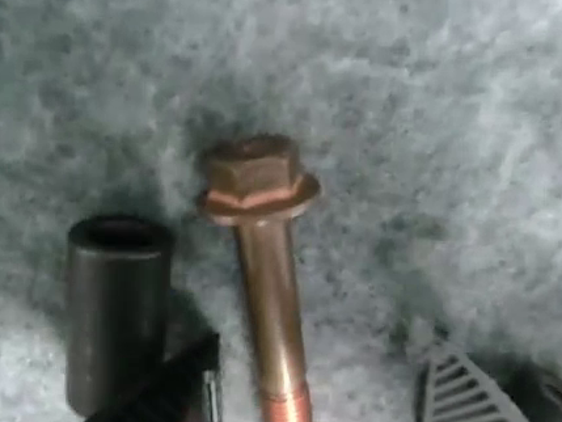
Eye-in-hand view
The length of the adjacent sleeve is about 0.03 meters.
In the real scene, the adjacent sleeve at [115, 308] and the bolt at [267, 334] are separated by 0.03 meters, point to point.
Along the camera's viewing axis, the bolt is 0.11 meters out.
